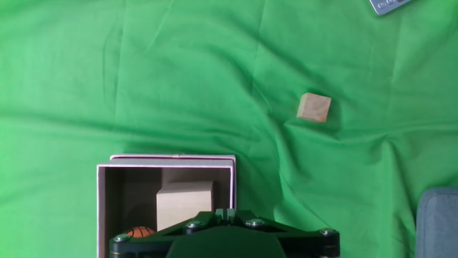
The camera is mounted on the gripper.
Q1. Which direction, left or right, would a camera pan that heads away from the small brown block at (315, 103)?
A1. left

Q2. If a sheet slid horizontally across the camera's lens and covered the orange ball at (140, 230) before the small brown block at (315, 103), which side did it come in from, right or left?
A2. left

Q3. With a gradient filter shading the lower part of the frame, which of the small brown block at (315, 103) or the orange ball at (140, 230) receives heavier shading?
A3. the orange ball

